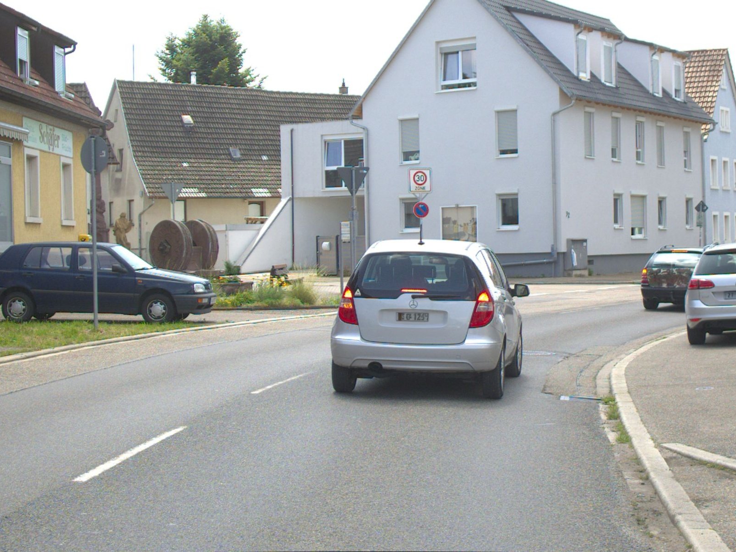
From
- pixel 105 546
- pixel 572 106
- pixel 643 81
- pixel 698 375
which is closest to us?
pixel 105 546

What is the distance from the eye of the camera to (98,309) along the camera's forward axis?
27.4 meters

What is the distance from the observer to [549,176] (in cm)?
5661

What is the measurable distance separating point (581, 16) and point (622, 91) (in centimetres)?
329

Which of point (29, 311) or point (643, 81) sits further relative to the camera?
point (643, 81)

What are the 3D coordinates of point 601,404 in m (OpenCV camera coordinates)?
(2.34, 1.28, 15.79)

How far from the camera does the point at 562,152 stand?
56.2 meters

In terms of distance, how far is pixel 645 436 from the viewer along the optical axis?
12.7 meters

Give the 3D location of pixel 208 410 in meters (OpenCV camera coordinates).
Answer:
(-1.45, 1.22, 14.36)

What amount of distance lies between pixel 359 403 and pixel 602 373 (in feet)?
16.2

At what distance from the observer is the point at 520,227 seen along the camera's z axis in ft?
188

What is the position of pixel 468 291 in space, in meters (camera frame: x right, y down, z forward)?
(0.98, 0.15, 15.38)

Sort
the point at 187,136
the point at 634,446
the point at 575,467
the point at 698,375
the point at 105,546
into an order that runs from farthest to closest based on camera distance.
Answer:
the point at 187,136, the point at 698,375, the point at 634,446, the point at 575,467, the point at 105,546

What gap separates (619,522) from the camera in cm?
897

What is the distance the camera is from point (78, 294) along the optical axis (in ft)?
89.5

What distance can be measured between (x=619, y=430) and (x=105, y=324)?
13.0 m

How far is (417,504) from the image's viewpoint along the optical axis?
31.1 feet

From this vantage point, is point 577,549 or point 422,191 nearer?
point 577,549

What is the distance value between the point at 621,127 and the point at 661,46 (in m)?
6.75

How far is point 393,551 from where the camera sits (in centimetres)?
802

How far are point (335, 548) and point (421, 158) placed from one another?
52.7 metres

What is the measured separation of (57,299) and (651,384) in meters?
13.3

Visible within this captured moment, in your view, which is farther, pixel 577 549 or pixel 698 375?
pixel 698 375
